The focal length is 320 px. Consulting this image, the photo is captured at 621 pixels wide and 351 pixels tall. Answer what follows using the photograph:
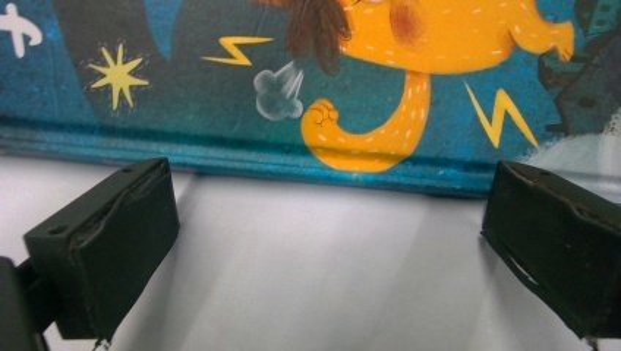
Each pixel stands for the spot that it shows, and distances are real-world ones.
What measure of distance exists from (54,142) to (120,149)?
0.061ft

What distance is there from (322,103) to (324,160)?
0.052ft

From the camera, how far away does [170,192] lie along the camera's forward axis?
78mm

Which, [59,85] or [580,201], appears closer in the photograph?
[580,201]

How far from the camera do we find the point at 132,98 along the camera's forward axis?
3.46 inches

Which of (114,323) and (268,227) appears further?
(268,227)

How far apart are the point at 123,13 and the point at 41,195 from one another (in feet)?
0.179

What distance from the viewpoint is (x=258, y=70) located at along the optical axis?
8.6cm

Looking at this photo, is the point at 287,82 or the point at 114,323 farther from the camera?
the point at 287,82

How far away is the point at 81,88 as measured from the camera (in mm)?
88

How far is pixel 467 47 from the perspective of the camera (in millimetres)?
86

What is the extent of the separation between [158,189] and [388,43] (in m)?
0.069

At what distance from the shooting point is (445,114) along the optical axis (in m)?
0.087

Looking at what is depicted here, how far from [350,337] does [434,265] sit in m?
0.031

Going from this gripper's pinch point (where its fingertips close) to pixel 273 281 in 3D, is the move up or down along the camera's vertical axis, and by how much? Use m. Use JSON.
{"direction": "down", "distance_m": 0.028}

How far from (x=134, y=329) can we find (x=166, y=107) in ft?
0.191

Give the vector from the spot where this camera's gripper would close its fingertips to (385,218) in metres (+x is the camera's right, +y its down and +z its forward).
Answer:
(0.011, 0.010, -0.023)

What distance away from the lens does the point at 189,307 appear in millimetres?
85

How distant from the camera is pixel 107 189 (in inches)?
2.54

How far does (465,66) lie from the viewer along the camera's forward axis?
86 mm

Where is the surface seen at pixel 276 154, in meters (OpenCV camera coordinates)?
(-0.009, -0.006, 0.087)

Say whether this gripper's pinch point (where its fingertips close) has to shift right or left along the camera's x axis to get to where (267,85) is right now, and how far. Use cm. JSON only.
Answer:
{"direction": "left", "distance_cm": 2.2}

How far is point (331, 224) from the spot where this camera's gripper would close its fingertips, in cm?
2.3

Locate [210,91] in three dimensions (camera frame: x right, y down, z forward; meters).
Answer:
(-0.028, -0.023, 0.087)

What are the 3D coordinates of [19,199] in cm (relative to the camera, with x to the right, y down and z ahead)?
(-8.4, 0.7, 9.1)
